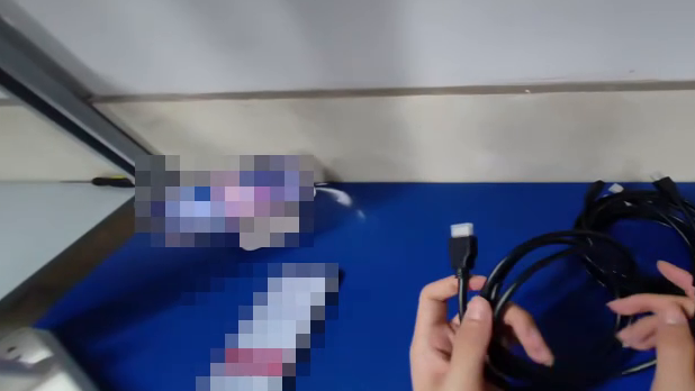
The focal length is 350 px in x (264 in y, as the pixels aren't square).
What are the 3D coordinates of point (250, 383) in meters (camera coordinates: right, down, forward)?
(-0.067, 0.198, 0.353)

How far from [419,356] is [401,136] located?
32.5 cm

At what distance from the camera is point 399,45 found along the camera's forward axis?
33.8cm

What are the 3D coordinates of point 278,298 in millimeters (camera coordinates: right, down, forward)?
(-61, 137, 428)

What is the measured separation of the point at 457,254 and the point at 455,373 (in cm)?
8.6

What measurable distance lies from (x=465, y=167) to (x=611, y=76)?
238mm

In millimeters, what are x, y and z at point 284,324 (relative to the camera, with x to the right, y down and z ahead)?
(-54, 173, 429)

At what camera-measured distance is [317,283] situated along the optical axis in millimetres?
430

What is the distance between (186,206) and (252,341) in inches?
8.06

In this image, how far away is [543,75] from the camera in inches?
12.29

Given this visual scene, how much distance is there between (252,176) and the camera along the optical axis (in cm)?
50.5

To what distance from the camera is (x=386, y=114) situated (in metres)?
0.429

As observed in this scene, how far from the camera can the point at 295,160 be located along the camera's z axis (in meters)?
0.515

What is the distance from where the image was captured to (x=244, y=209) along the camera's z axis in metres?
0.503

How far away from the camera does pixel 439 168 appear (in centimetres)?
48.5

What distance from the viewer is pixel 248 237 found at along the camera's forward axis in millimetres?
514
